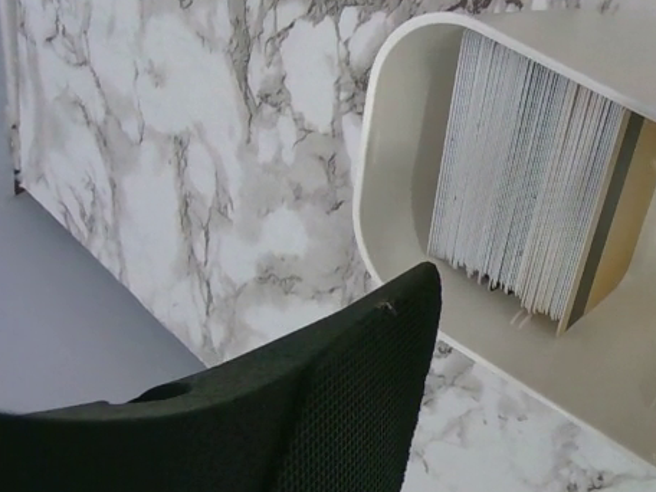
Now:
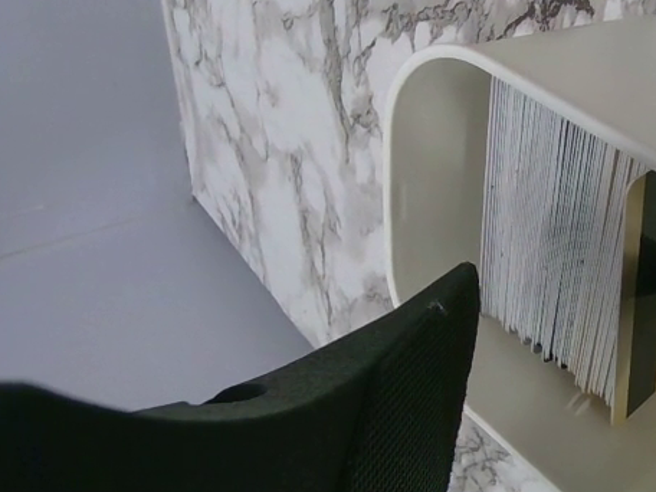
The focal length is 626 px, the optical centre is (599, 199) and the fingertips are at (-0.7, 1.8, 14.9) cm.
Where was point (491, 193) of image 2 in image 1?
[450, 144]
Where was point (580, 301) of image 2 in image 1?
[530, 233]
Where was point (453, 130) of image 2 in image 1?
[420, 92]
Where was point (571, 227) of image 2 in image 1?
[523, 165]
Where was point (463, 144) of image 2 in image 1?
[424, 106]
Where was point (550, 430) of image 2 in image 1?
[494, 342]
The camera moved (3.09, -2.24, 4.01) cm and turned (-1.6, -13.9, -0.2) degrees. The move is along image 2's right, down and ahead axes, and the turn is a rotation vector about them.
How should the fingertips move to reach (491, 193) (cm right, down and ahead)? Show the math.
Same point in image 1: (450, 144)
Lens distortion: small
Without the rotation = (450, 144) rotated by (1.6, 13.9, 0.2) degrees = (605, 128)
Shift in x = 605 − 491 = 114 px
Pixels from centre = 605 − 599 = 6 px
Depth = (focal length × move right − pixels from centre × move ahead) / shift = (626 × 3.09 − 6 × 4.01) / 114 = (1934.34 − 24.06) / 114 = 1910.28 / 114 = 16.8 cm
Right of the camera = (x − centre x) × depth / focal length = (491 − 599) × 16.8 / 626 = -2.9 cm
Down from the camera = (y − centre y) × depth / focal length = (193 − 199) × 16.8 / 626 = -0.2 cm
From the fingertips = (right, down, depth) − fingertips = (-2.9, -0.2, 16.8) − (-0.7, 1.8, 14.9) = (-2.2, -2.0, 1.9) cm
Between the fingers? no
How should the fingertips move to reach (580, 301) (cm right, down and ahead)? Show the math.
Same point in image 1: (530, 233)
Lens distortion: small
Without the rotation = (530, 233) rotated by (1.6, 13.9, 0.2) degrees = (683, 215)
Shift in x = 683 − 580 = 103 px
Pixels from centre = 683 − 599 = 84 px
Depth = (focal length × move right − pixels from centre × move ahead) / shift = (626 × 3.09 − 84 × 4.01) / 103 = (1934.34 − 336.84) / 103 = 1597.5 / 103 = 15.5 cm
Right of the camera = (x − centre x) × depth / focal length = (580 − 599) × 15.5 / 626 = -0.5 cm
Down from the camera = (y − centre y) × depth / focal length = (301 − 199) × 15.5 / 626 = 2.5 cm
From the fingertips = (right, down, depth) − fingertips = (-0.5, 2.5, 15.5) − (-0.7, 1.8, 14.9) = (0.2, 0.7, 0.6) cm
Between the fingers? yes
